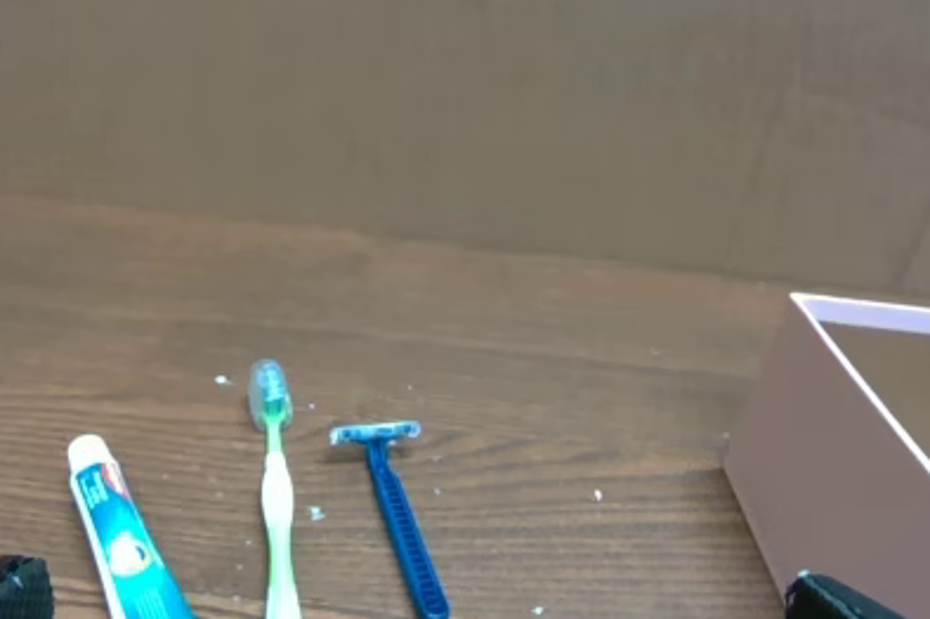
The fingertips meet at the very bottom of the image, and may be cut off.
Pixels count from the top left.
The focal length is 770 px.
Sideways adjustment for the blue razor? Left: 2 centimeters
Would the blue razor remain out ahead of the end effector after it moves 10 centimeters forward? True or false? True
